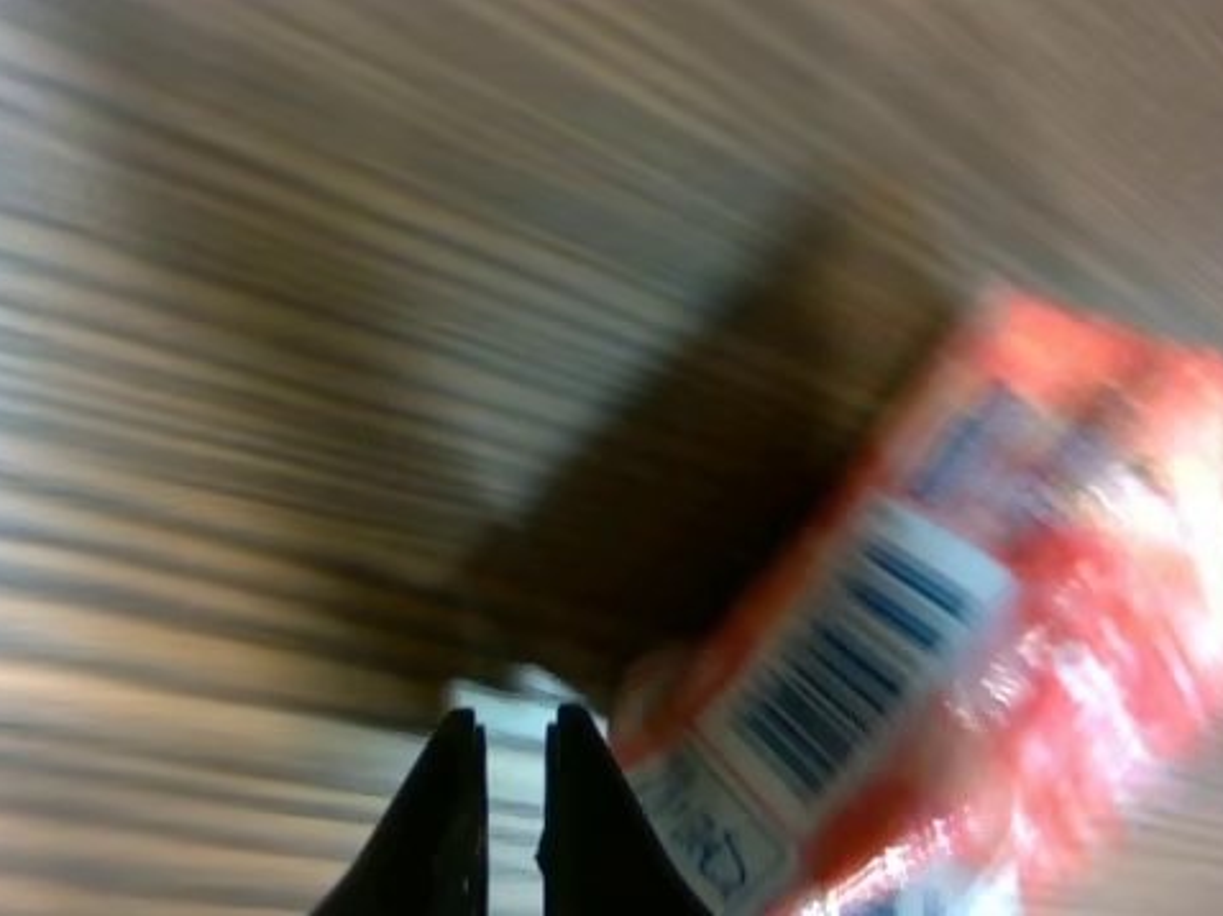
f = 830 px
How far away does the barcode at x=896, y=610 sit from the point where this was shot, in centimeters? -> 9 centimeters
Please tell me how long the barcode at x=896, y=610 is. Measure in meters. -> 0.03 meters
